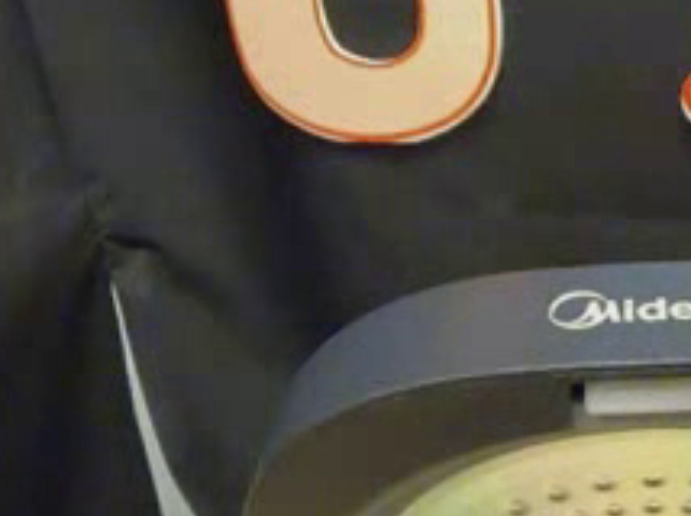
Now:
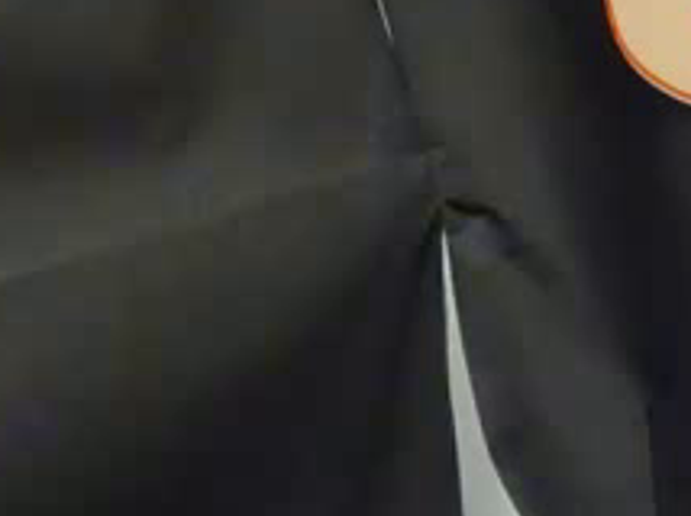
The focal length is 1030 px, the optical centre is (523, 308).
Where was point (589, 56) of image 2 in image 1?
[229, 83]
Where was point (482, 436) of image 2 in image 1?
[166, 458]
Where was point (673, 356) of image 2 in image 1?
hidden
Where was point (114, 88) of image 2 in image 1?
out of view
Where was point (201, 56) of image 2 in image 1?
out of view
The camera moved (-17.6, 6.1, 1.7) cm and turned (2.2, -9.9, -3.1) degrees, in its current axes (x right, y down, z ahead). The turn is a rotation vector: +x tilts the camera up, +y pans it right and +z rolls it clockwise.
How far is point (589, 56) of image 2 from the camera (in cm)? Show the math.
Same point in image 1: (229, 83)
Lens distortion: too large to triangulate
Estimated depth ≈ 100.4 cm
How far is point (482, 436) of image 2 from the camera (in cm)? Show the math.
Same point in image 1: (166, 458)
Lens distortion: too large to triangulate
Estimated depth ≈ 117.8 cm
